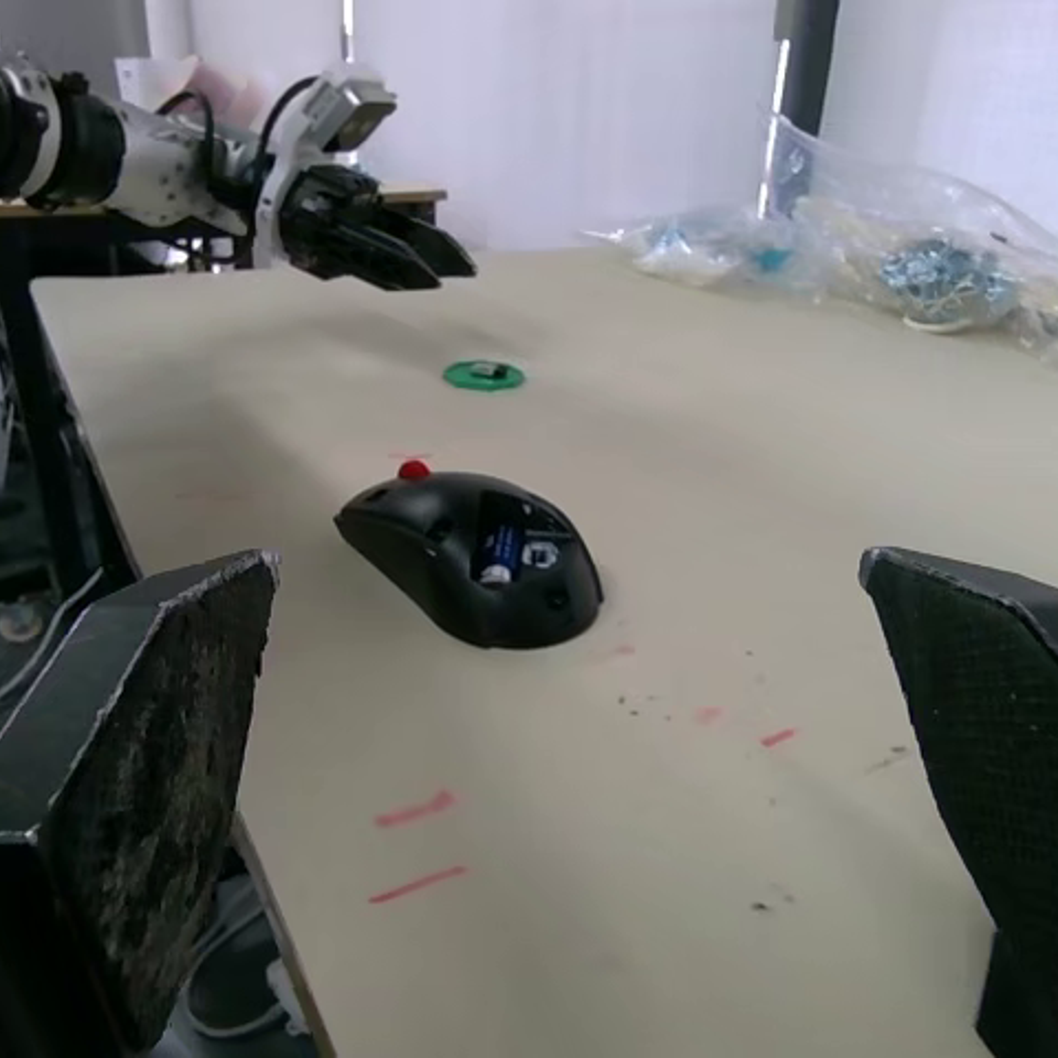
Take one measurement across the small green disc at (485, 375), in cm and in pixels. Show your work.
Actual span ≈ 4.6 cm
Edge pixels: (446, 371), (523, 380)
Span in the image = √((523 - 446)² + (380 - 371)²) = 78 px
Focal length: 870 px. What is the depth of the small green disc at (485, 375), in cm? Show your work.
Depth = focal length · actual span / span in the image = 870 · 4.6 / 78 = 51.3 cm
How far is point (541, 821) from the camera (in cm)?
20.6
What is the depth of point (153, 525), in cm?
34.0
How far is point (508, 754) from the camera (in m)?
0.228
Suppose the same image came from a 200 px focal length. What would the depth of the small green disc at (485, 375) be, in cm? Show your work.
Depth = focal length · actual span / span in the image = 200 · 4.6 / 78 = 11.8 cm
